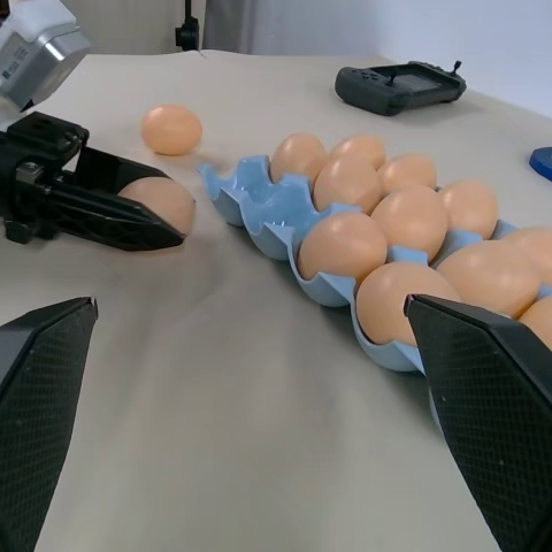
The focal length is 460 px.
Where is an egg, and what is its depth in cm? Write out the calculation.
Location: (383, 292)
Opposite edges: (367, 335), (432, 269)
Size in the image = sqrt((432 - 367)^2 + (335 - 269)^2) = 93 px
Real size ≈ 4.2 cm
Depth = focal length * real size / size in the image = 460 * 4.2 / 93 = 20.8 cm
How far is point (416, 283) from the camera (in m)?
0.199
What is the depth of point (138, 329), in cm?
21.9
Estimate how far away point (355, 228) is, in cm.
22.5
